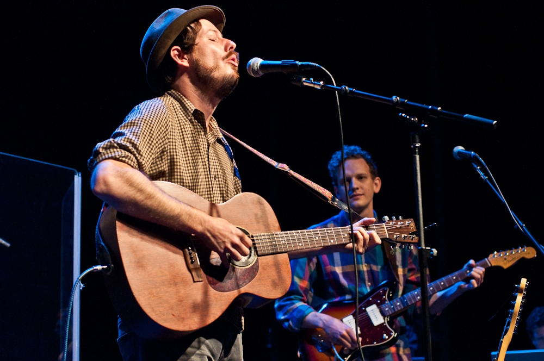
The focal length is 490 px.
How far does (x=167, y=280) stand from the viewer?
1.98 metres

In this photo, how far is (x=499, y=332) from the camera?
5.18 meters

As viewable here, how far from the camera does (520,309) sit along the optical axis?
124 inches

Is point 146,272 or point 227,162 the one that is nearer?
point 146,272

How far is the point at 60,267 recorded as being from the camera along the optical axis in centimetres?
346

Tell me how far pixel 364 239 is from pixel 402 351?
1738mm

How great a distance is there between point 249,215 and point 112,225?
72 cm

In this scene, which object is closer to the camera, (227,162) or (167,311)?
(167,311)

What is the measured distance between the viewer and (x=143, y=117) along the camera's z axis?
2.20m

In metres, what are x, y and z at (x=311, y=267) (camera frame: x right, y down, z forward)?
(0.35, 0.77, 4.27)

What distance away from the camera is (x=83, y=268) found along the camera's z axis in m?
4.68

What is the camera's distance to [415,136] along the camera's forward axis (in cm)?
226

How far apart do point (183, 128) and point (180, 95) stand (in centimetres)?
27

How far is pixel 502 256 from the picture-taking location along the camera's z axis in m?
4.39

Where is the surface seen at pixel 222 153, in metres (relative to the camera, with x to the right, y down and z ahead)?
(-0.27, -0.15, 2.66)

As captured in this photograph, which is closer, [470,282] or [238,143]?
[238,143]

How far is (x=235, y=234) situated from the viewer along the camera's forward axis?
85.2 inches

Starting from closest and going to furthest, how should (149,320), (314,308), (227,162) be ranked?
(149,320), (227,162), (314,308)

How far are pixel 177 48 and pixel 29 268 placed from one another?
1801 mm

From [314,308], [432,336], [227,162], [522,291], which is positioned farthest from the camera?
[432,336]

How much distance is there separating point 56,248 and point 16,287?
1.34 feet

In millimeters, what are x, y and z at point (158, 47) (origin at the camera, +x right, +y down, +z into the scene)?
(-622, -726, 2656)

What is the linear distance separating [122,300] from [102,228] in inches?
12.9
